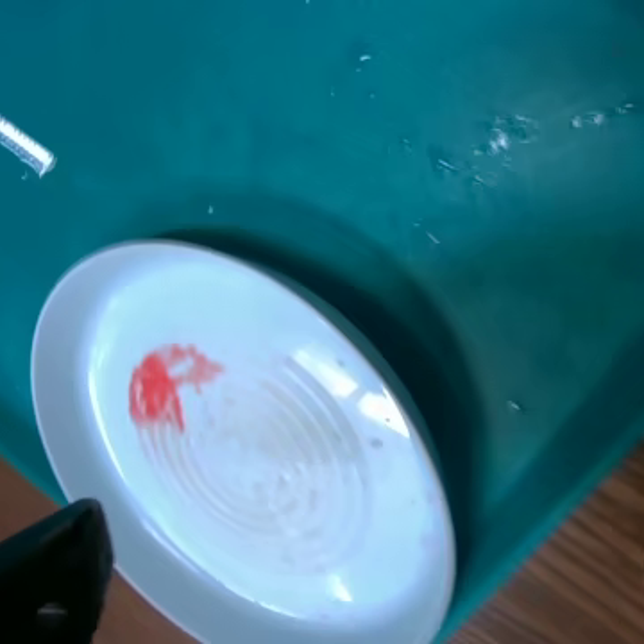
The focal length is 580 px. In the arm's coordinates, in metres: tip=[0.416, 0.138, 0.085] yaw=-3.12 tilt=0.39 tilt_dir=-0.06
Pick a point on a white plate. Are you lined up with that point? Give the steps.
White plate: at (226, 423)
Where the gripper would land: (491, 335)
Offset right in the image ≈ -0.096 m
Offset up in the image ≈ -0.052 m
Image right, in the arm's axes = (cos(yaw), sin(yaw)) = (cos(-3.12), sin(-3.12)) = (-1.000, -0.022)
Image up, in the arm's axes = (-sin(yaw), cos(yaw)) = (0.022, -1.000)
Move = offset right × image right + offset up × image up = -0.096 × (-1.000, -0.022) + (-0.052) × (0.022, -1.000) = (0.095, 0.054) m
Goal = tip + move = (0.416, 0.138) + (0.095, 0.054) = (0.511, 0.192) m
Length of the move = √(0.095² + 0.054²) = 0.109 m
Lined up (within 0.02 m)? 0.109 ≥ 0.02, so no
